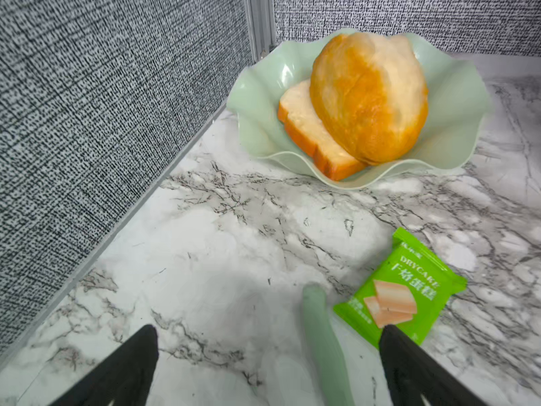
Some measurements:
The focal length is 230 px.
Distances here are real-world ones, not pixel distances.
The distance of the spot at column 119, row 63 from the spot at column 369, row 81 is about 25.3 cm.
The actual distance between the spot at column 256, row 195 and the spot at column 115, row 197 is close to 17.7 cm.
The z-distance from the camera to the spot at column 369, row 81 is 18.2 cm.
